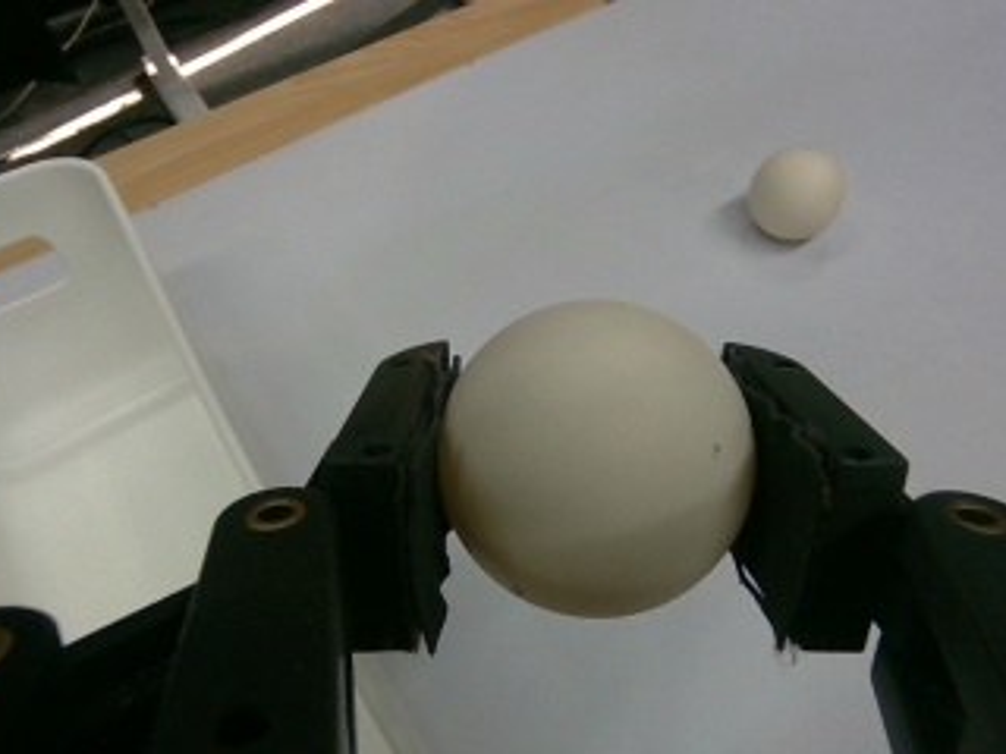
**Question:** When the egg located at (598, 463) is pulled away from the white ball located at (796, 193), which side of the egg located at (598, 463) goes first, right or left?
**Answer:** left

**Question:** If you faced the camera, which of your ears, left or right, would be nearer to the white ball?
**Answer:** left

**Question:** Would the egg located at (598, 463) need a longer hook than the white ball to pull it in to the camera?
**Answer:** no

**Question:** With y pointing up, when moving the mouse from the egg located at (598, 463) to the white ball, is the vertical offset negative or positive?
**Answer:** positive

